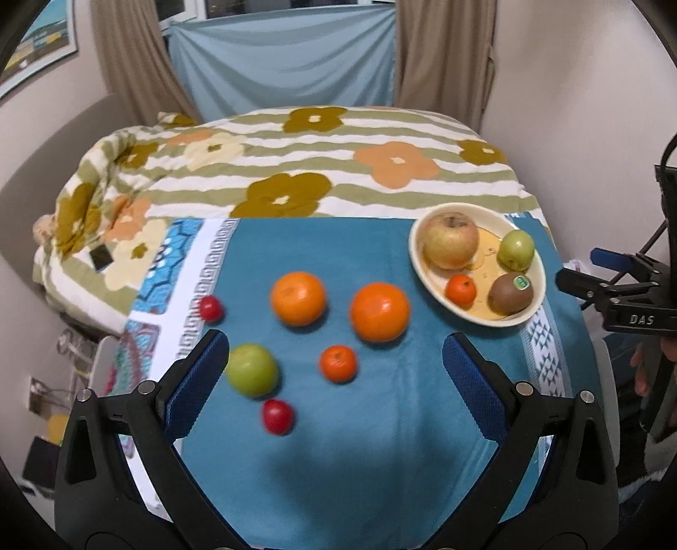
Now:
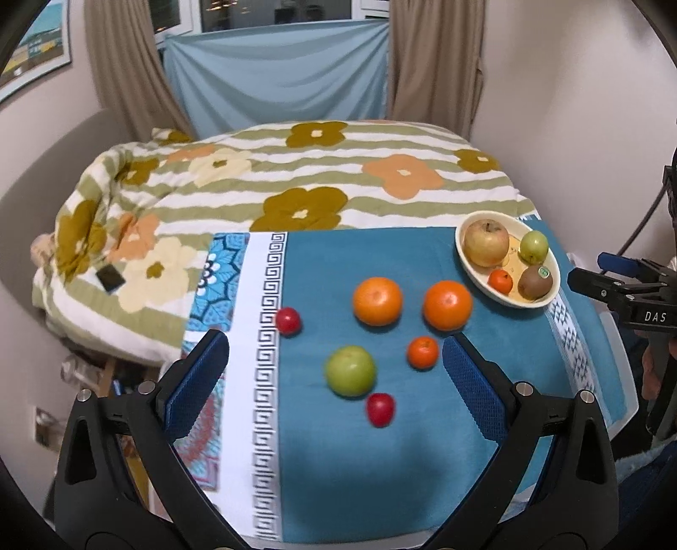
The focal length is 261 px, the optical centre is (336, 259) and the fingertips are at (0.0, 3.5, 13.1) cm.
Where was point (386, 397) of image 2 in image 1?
[283, 405]
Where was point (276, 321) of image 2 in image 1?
[200, 308]
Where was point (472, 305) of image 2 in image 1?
[409, 315]
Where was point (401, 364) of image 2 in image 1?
[312, 371]
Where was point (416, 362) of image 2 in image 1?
[327, 371]
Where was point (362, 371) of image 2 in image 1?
[257, 373]
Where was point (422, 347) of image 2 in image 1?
[335, 356]
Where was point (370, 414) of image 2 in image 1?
[265, 419]
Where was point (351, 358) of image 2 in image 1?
[245, 357]
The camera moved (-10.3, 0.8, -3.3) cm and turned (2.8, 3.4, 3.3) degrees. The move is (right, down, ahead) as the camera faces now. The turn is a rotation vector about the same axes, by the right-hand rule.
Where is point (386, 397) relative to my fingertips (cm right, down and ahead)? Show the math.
Same point in image 1: (283, 405)
Lens distortion: too large to triangulate
Depth by eye ~ 22.8 cm
Right of the camera ~ 5.0 cm
Down from the camera ~ 13.7 cm
From the fingertips = (right, down, depth) - fingertips = (5.0, 13.7, 22.8) - (0.0, 3.5, 13.1) = (5.0, 10.2, 9.7) cm
Between the fingers? no
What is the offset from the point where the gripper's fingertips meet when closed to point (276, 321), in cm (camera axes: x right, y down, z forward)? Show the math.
Same point in image 1: (200, 308)
Lens distortion: too large to triangulate
Depth by eye ~ 28.9 cm
Right of the camera ~ -6.9 cm
Down from the camera ~ 7.2 cm
From the fingertips = (right, down, depth) - fingertips = (-6.9, 7.2, 28.9) - (0.0, 3.5, 13.1) = (-6.9, 3.7, 15.8) cm
Between the fingers? no
